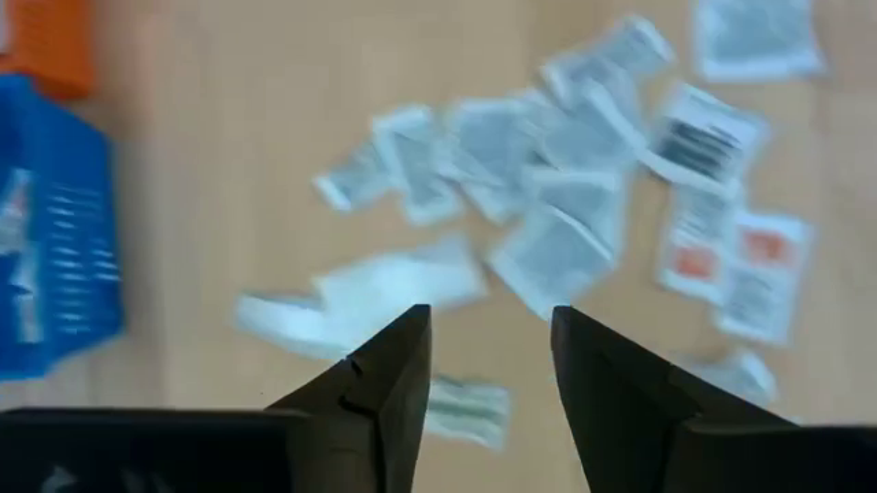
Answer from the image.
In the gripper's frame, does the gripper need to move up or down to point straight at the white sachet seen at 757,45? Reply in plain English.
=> In gripper coordinates, pointing straight at the white sachet seen at 757,45 requires the gripper to move up.
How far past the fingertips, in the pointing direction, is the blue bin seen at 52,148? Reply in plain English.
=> Along the gripper's pointing direction, the blue bin seen at 52,148 lies ahead of the fingertips by 13.6 centimeters.
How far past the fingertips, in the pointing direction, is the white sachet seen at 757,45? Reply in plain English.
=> Along the gripper's pointing direction, the white sachet seen at 757,45 lies ahead of the fingertips by 15.6 centimeters.
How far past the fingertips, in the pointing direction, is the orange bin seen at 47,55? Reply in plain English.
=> Along the gripper's pointing direction, the orange bin seen at 47,55 lies ahead of the fingertips by 16.6 centimeters.
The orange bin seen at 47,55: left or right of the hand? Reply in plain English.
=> In this image, the orange bin seen at 47,55 sits on the gripper's left.
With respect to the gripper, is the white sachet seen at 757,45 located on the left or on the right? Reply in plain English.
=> Relative to the gripper, the white sachet seen at 757,45 is on the right.
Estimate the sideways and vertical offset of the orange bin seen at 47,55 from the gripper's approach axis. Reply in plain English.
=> To line the gripper up with the orange bin seen at 47,55 in its own frame, it should move 22.7 centimeters left and 7.5 centimeters up.
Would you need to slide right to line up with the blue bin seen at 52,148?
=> No
